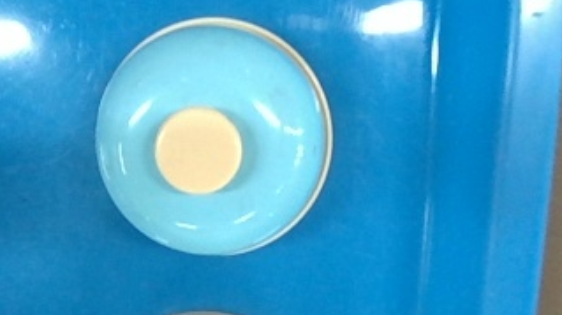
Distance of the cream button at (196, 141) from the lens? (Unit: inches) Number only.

6.1

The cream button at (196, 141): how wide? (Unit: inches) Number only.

0.8

